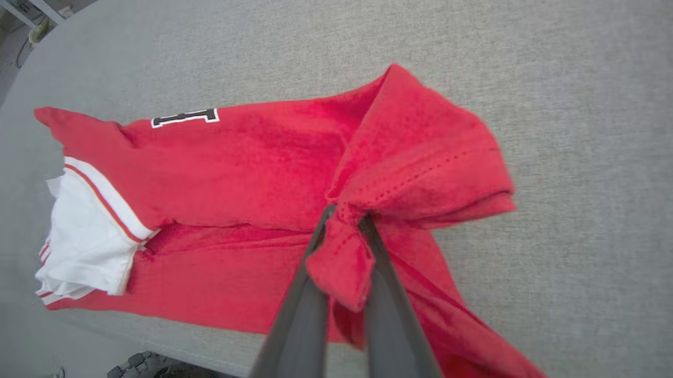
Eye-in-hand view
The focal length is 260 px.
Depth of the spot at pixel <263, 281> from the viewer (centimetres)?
16.4
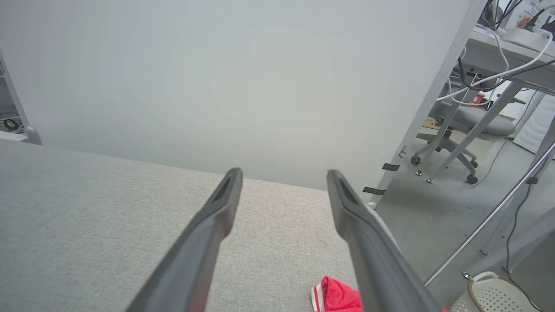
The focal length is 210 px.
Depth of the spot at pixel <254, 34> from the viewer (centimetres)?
48.3
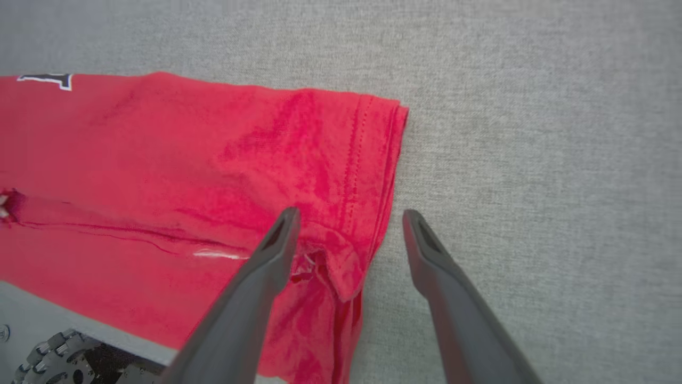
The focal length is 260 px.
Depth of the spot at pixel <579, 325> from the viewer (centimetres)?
10.7
